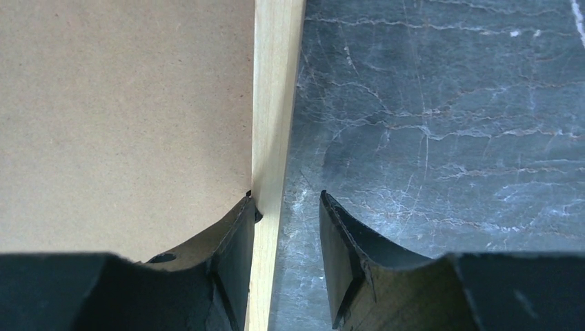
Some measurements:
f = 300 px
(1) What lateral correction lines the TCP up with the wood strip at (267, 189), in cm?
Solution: left by 1.0 cm
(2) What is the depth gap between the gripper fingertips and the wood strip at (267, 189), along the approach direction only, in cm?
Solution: 0.6 cm
